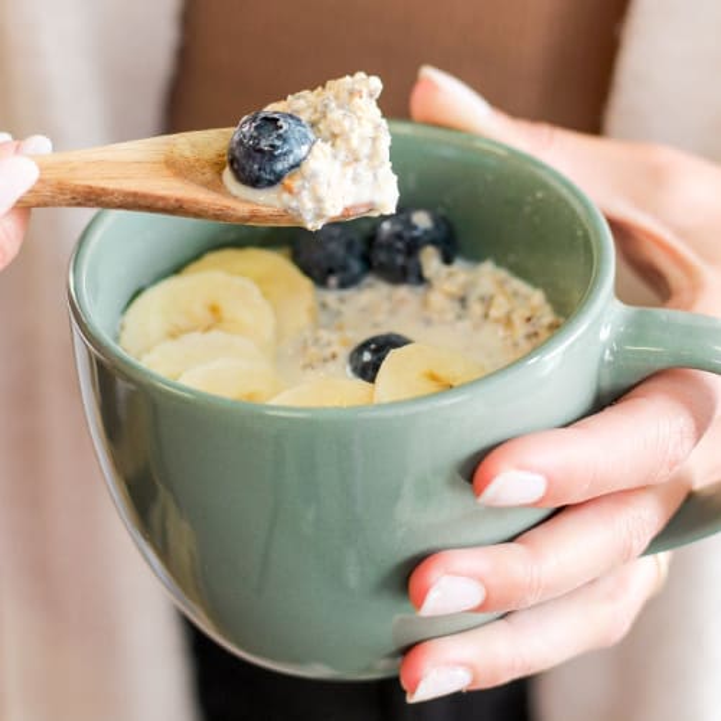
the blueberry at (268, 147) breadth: 16 millimetres.
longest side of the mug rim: 99 millimetres.
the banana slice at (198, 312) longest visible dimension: 32 millimetres.
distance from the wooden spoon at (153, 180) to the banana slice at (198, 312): 59 millimetres.
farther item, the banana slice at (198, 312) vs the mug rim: The banana slice.
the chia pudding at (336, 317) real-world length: 96 millimetres.
